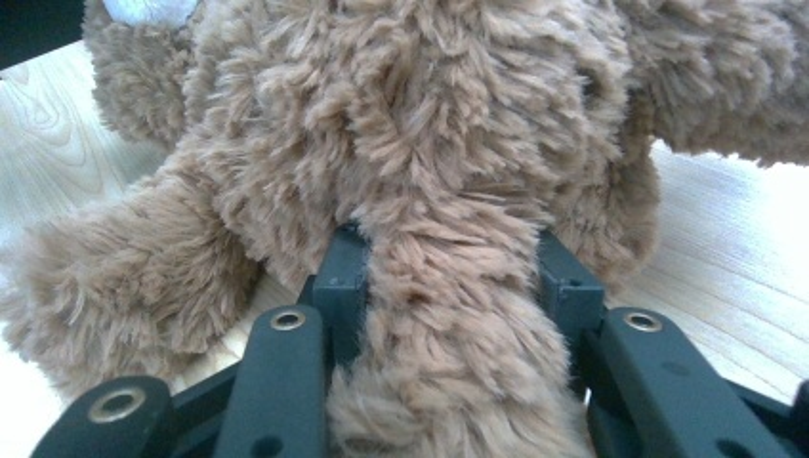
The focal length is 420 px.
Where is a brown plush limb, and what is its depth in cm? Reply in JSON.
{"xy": [132, 271], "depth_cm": 10.3}
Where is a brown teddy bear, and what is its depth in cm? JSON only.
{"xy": [451, 123], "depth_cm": 7.7}
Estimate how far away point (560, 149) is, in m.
0.079
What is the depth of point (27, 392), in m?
0.140
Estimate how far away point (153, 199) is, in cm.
11.7
